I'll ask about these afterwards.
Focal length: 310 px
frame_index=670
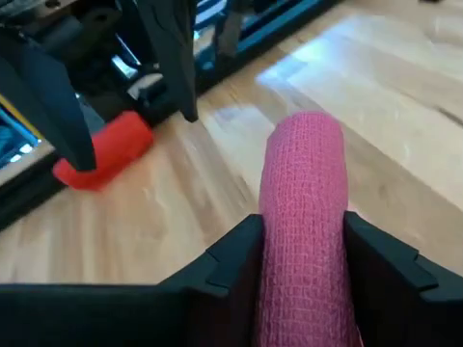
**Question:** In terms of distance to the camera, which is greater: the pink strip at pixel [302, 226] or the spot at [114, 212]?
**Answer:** the spot at [114, 212]

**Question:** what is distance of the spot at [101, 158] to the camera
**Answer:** 36.9 centimeters

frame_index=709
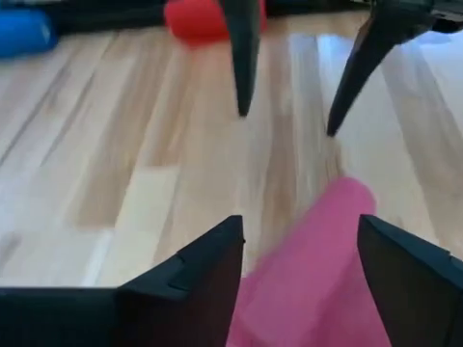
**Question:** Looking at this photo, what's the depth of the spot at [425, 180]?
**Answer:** 21.2 centimeters

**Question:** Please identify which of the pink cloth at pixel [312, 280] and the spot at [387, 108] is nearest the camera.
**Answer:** the pink cloth at pixel [312, 280]

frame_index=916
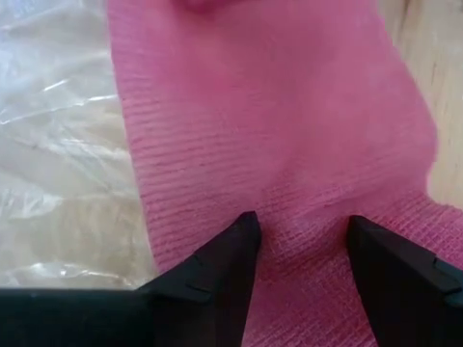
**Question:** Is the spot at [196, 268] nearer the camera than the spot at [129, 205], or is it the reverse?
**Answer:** the spot at [196, 268]

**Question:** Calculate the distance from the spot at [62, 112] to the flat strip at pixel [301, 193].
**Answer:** 8.0 centimeters

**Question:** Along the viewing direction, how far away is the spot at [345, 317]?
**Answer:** 9.2 centimeters

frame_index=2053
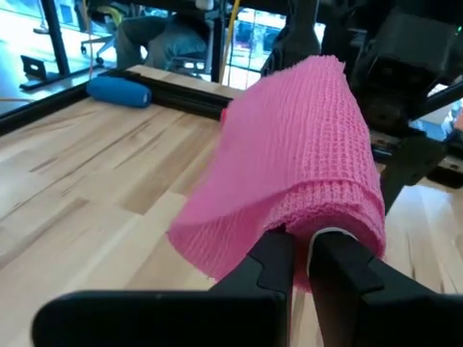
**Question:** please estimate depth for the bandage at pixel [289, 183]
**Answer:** 10.3 centimeters

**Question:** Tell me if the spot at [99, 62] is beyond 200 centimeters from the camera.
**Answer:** yes

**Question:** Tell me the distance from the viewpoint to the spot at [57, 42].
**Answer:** 292.5 centimeters

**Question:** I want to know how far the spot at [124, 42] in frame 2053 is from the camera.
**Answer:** 268.6 centimeters

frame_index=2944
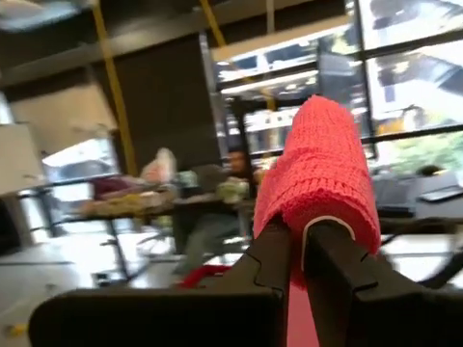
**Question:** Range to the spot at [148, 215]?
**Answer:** 245.1 centimeters

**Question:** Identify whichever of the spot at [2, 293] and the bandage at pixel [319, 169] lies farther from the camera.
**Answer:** the spot at [2, 293]

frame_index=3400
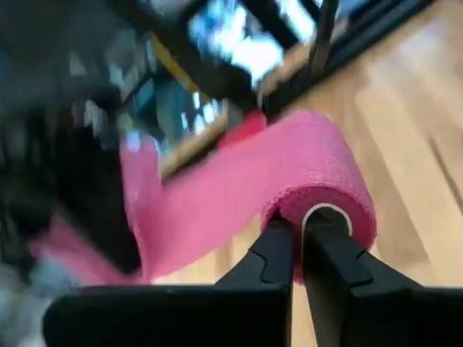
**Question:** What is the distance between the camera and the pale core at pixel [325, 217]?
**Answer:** 9.6 centimeters

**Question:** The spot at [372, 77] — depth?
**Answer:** 46.1 centimeters

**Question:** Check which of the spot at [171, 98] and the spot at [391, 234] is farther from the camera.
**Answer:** the spot at [171, 98]

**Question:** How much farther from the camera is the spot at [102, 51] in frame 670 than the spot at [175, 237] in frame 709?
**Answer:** 11.5 centimeters

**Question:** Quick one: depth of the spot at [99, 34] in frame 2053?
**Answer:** 347.4 centimeters

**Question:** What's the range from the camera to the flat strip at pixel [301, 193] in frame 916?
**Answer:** 9.8 centimeters

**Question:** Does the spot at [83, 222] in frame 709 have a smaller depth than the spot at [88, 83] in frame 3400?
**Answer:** no

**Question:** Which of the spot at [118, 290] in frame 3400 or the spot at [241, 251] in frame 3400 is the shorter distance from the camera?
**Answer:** the spot at [118, 290] in frame 3400

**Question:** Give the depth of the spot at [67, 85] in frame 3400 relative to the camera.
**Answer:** 15.6 centimeters

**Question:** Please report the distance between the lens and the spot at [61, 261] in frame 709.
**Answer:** 23.0 centimeters

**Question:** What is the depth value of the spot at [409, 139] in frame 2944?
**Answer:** 296.3 centimeters

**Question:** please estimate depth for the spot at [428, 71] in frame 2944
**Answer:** 281.7 centimeters

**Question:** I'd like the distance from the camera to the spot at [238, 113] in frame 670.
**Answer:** 35.4 centimeters

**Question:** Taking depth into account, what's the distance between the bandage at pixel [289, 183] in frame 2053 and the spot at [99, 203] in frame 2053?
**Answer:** 35.8 centimeters

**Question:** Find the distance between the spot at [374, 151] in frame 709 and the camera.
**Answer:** 23.7 centimeters

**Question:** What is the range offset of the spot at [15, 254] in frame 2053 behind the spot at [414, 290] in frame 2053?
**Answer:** 28.3 centimeters

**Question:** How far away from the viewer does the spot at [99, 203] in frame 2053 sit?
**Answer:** 40.9 centimeters

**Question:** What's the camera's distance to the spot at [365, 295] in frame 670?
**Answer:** 7.7 centimeters

